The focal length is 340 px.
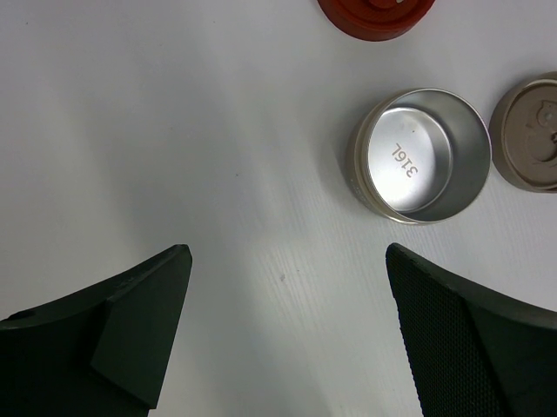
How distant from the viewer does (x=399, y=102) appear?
311 mm

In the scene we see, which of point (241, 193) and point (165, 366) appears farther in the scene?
point (241, 193)

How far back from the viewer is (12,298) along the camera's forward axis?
29.2 centimetres

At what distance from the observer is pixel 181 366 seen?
0.31m

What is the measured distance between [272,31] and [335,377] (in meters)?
0.33

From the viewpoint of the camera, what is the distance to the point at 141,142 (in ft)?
0.97

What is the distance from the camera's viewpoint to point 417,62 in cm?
32.0

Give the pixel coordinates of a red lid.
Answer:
[374, 9]

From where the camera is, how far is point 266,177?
31.1 cm

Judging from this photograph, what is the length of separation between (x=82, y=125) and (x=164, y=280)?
0.23 meters

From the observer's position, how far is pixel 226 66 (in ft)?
0.98

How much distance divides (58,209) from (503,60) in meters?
0.44

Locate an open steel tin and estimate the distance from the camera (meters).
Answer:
(422, 156), 0.323 meters

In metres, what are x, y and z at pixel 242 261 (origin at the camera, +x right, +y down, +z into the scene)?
(-0.037, 0.048, 0.313)

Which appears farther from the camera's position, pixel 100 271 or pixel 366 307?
pixel 366 307

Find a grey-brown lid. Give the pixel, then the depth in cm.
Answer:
[531, 135], 33.2 cm

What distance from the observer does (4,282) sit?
11.43 inches

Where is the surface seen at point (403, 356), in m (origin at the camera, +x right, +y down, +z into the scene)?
(0.121, 0.149, 0.339)

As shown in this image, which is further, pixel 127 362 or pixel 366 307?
pixel 366 307

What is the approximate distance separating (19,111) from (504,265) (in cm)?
47.4
